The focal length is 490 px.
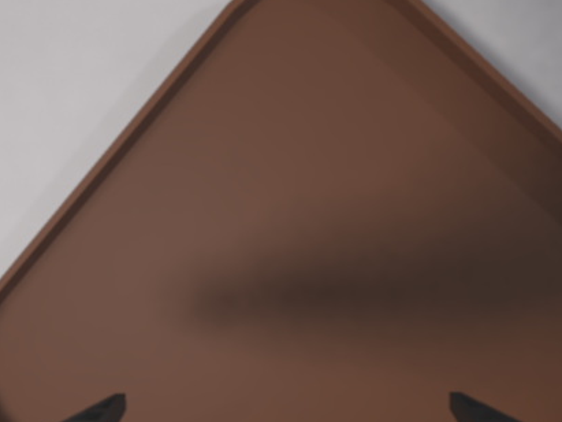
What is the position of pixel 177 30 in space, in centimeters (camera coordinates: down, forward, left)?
(-6.9, 18.7, 4.1)

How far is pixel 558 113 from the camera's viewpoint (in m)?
0.19

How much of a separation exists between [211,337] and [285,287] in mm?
37

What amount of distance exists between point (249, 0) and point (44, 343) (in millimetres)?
159

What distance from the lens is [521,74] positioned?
187 millimetres

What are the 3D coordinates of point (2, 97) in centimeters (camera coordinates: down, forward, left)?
(-4.5, 19.1, 11.2)

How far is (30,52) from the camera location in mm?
189

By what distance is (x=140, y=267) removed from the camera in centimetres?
19.6

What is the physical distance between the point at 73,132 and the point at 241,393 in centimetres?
12.6

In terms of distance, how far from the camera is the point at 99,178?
0.602 feet

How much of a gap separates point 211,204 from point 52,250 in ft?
0.22

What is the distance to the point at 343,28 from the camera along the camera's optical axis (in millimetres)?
183

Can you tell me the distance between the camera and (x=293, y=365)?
0.654 feet

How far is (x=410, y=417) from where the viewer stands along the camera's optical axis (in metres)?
0.20

